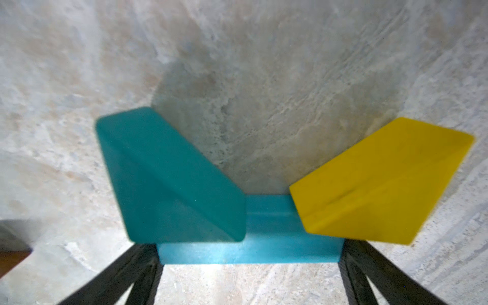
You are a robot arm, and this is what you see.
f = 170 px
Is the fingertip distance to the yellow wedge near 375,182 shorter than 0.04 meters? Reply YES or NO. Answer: NO.
